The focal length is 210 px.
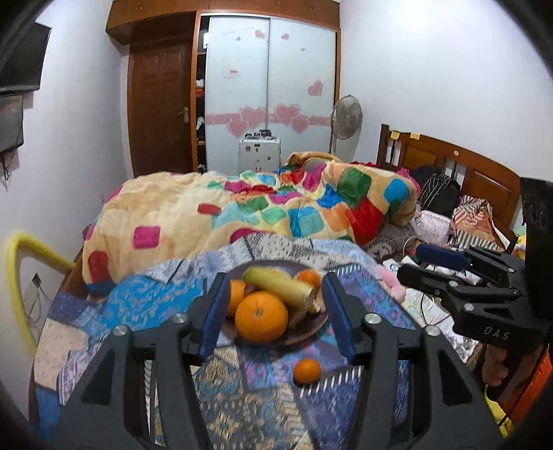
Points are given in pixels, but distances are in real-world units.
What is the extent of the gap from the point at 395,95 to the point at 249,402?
193.0cm

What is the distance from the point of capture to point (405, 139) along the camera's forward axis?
50.95 inches

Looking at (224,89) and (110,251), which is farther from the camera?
(224,89)

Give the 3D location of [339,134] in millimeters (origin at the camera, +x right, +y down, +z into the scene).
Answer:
(560, -797, 1740)

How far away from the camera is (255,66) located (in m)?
1.665

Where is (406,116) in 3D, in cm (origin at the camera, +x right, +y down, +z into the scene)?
(98.7, -81.6, 125.1)

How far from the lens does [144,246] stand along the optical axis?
0.525m

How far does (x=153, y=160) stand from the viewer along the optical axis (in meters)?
2.285

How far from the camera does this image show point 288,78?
5.902 feet

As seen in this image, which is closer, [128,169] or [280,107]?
[280,107]

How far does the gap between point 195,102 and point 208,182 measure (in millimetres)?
1264

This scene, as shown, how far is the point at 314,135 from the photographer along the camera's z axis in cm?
216.1

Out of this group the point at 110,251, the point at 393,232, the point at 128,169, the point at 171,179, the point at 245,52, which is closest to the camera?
the point at 110,251

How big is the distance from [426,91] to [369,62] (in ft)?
2.419

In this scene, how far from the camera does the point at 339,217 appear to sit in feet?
2.289

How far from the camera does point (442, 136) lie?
39.26 inches

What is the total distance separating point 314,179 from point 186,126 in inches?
80.05
